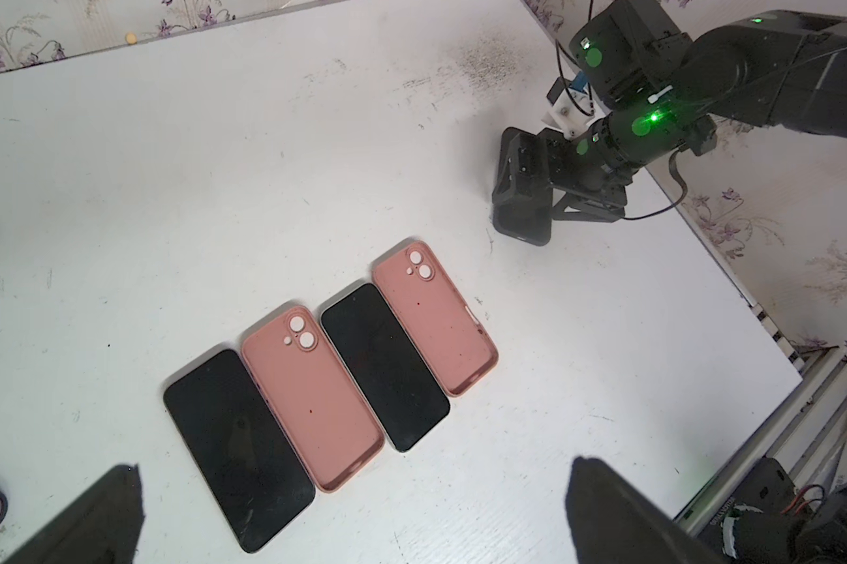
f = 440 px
[INFO] range to the pink phone case at (300, 375) from gripper tips (cm): 33.7
[INFO] range to the bare black phone at (378, 353) from gripper tips (cm): 35.0
